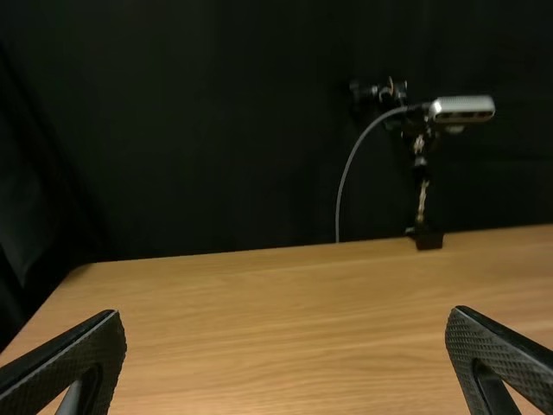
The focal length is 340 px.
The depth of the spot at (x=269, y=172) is 0.696 m.
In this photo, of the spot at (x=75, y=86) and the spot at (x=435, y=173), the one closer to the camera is the spot at (x=75, y=86).
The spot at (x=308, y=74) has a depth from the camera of 0.621 m.
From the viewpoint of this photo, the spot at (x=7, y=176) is 0.522 m away.
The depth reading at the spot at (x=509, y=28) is 0.616 m.
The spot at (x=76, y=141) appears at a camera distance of 0.646 m.
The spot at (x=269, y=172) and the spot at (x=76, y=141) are 0.378 m apart.
